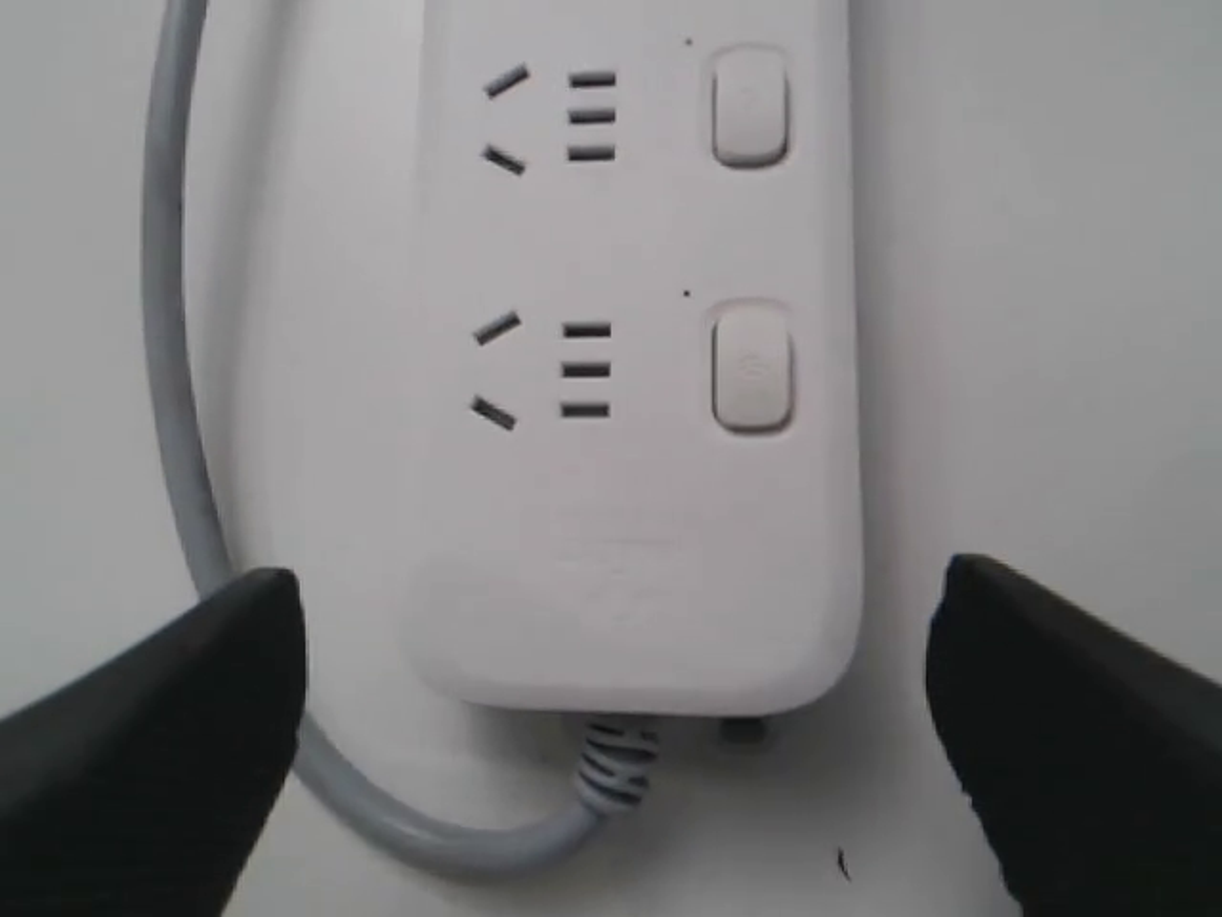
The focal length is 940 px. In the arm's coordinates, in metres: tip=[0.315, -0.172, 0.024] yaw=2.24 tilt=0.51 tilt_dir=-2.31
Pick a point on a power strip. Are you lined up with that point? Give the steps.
Power strip: at (640, 575)
Spot straight below the gripper: (627, 656)
Gap right in the picture ≈ 0.002 m
Gap up in the picture ≈ 0.011 m
Picture right, in the arm's axes = (cos(yaw), sin(yaw)) = (cos(2.24), sin(2.24)) = (-0.620, 0.784)
Picture up, in the arm's axes = (-sin(yaw), cos(yaw)) = (-0.784, -0.620)
Move = gap right × picture right + gap up × picture up = 0.002 × (-0.620, 0.784) + 0.011 × (-0.784, -0.620) = (-0.010, -0.005) m
Target = tip + move = (0.315, -0.172) + (-0.010, -0.005) = (0.305, -0.177) m
Length of the move = √((-0.010)² + (-0.005)²) = 0.011 m
Lined up (within 0.02 m)? 0.011 < 0.02, so yes
